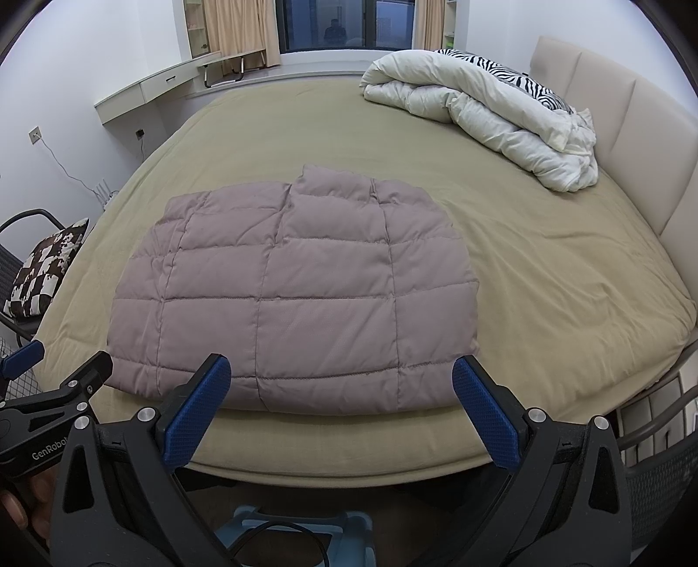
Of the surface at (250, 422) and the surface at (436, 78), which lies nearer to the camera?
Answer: The surface at (250, 422)
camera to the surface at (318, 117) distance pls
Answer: 75.1 cm
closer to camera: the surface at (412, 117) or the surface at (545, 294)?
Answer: The surface at (545, 294)
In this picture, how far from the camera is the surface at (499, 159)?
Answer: 60.5 cm
